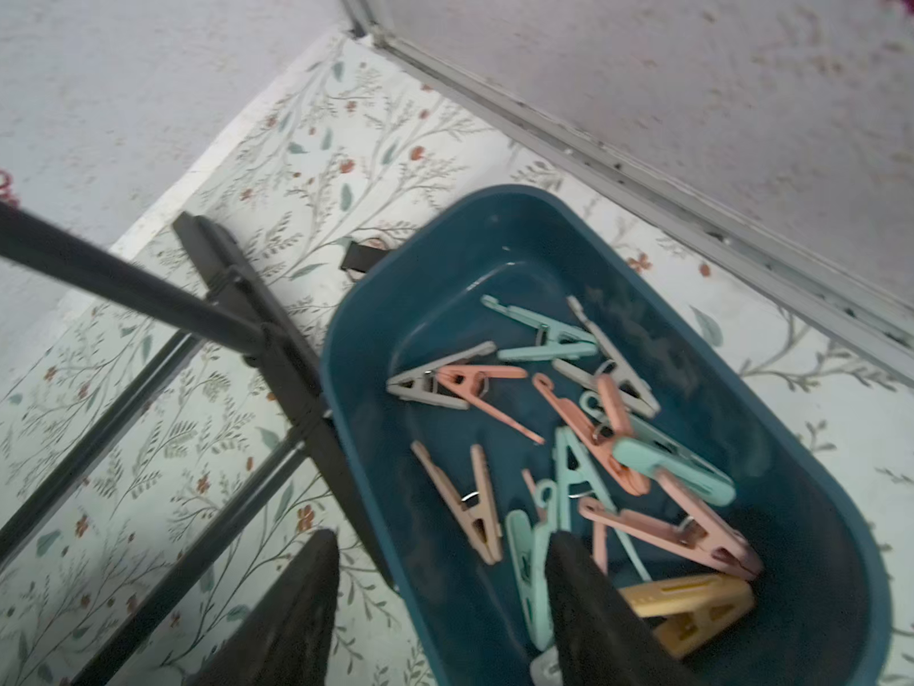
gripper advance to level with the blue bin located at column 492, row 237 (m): 0.19
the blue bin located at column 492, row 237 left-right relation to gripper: right
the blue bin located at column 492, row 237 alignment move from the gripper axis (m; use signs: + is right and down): 0.03, -0.03
